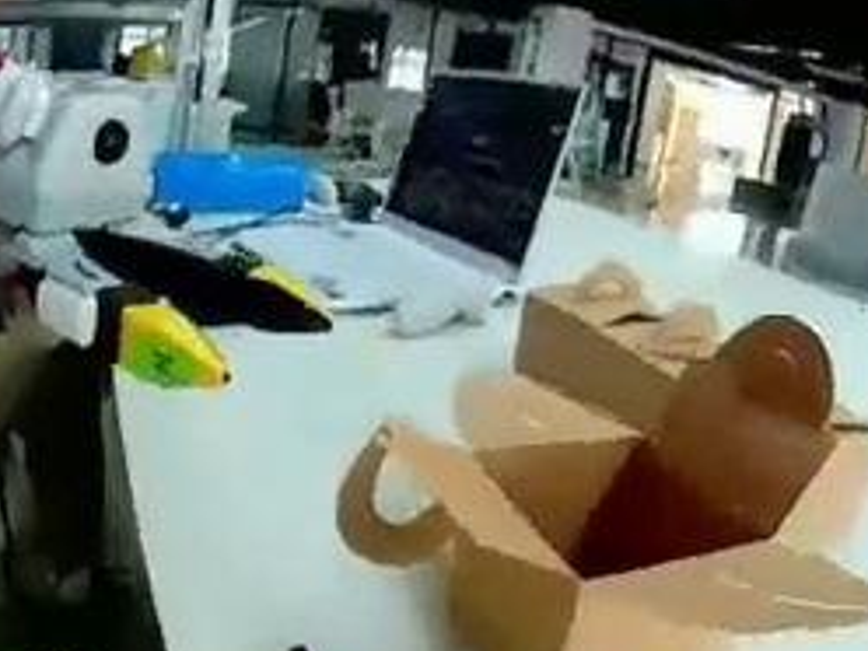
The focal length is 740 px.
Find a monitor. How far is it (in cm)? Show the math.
Position in the image: (484, 152)
Edge pixels: (453, 241), (510, 79)
Size in pixels = √((510 - 453)² + (241 - 79)²) = 172 px
Real size ≈ 22.5 cm
Depth = focal length × real size / size in pixels = 740 × 22.5 / 172 = 96.8 cm
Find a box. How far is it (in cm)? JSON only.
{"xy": [593, 344], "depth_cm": 52.8}
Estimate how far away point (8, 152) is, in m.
0.275
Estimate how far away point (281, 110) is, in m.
5.503
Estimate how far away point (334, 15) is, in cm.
532.1
